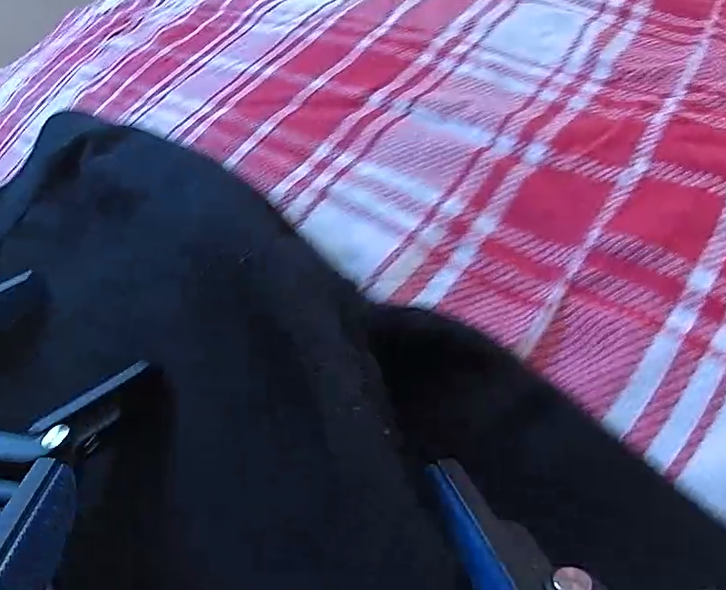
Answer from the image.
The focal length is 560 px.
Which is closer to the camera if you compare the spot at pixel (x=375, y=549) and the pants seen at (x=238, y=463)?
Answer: spot at pixel (x=375, y=549)
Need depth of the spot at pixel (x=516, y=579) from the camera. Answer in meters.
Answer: 0.081
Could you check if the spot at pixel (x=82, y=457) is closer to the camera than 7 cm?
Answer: No
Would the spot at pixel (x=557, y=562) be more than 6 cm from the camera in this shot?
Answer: Yes
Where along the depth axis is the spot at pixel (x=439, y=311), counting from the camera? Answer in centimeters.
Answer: 17.3
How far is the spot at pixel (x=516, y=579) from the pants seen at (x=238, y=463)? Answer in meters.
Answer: 0.091
